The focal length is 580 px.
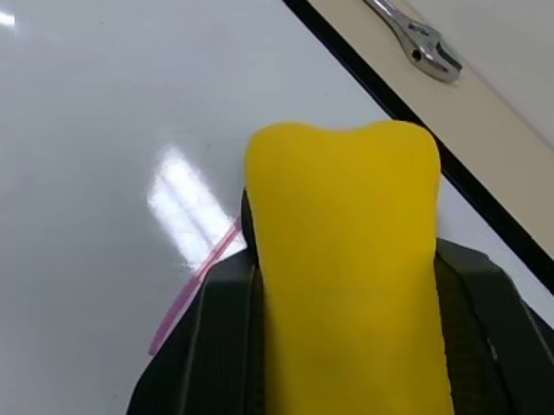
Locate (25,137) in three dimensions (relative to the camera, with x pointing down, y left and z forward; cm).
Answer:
(-1.5, 5.5, 12.7)

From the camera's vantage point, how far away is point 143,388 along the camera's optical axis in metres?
0.07

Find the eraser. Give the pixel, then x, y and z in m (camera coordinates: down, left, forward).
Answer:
[343,303], at (0.014, -0.010, 0.086)

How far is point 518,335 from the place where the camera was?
2.80 inches

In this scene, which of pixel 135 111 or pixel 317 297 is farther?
pixel 135 111

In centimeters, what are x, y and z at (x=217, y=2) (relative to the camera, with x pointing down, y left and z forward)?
(-4.9, 1.4, 13.8)

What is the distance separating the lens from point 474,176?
0.13 meters

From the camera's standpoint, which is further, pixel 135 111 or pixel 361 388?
pixel 135 111

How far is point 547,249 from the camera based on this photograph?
121 mm

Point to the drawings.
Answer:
[186, 289]

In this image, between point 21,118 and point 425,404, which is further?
point 21,118

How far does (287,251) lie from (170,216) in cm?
3.9

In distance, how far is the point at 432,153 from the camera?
0.323 feet

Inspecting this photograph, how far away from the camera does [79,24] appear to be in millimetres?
137

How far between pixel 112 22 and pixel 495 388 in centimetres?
11.5

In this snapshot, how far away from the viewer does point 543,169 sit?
0.13m

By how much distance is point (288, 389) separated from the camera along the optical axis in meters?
0.08

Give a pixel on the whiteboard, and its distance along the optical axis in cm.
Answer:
[2,198], 12.2 cm

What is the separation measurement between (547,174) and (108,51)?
10.5cm
